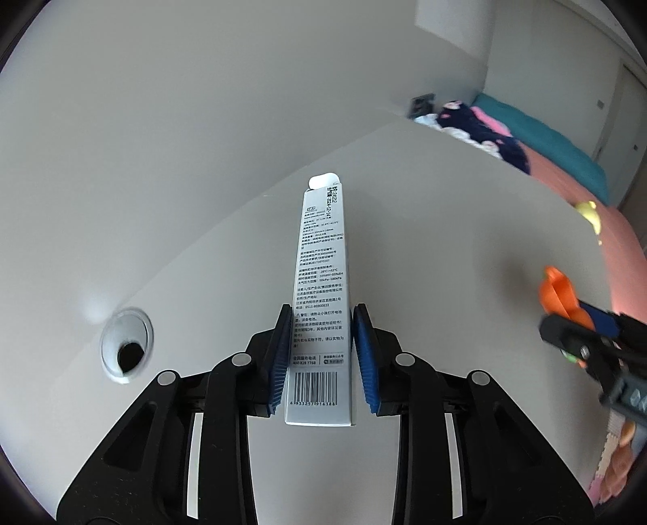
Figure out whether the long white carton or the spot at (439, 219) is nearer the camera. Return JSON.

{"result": "long white carton"}

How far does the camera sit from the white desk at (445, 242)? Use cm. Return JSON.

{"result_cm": 23.9}

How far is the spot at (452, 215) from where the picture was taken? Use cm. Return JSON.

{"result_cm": 26.8}

